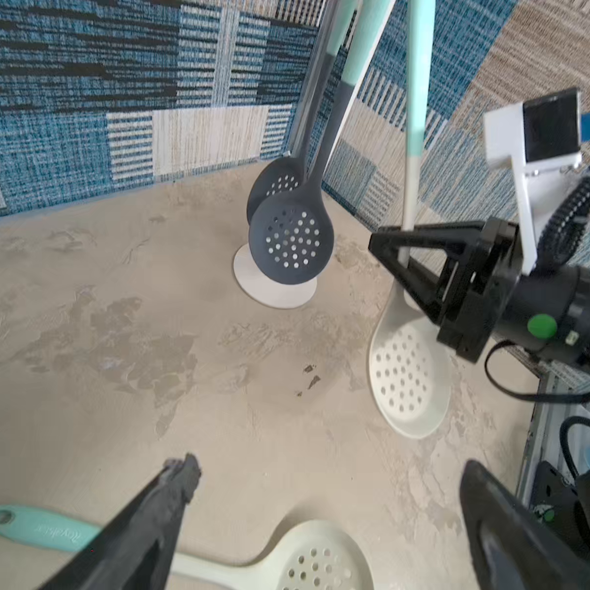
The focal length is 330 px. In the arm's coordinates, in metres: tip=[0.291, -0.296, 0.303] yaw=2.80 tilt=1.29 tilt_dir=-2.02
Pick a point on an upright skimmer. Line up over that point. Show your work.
Upright skimmer: pixel (408, 373)
Where the gripper would land: below the picture
Error right in the picture ~ 0.116 m
Error up in the picture ~ 0.123 m
Picture right, in the arm's axes = (cos(yaw), sin(yaw)) = (cos(2.80), sin(2.80)) = (-0.942, 0.335)
Picture up, in the arm's axes = (-sin(yaw), cos(yaw)) = (-0.335, -0.942)
Move = error right * picture right + error up * picture up = 0.116 * (-0.942, 0.335) + 0.123 * (-0.335, -0.942) = (-0.150, -0.077) m
Goal = tip + move = (0.291, -0.296) + (-0.150, -0.077) = (0.141, -0.373) m
Length of the move = sqrt((-0.150)**2 + (-0.077)**2) = 0.169 m
Lined up before the move (within 0.02 m)? 0.169 >= 0.02, so no
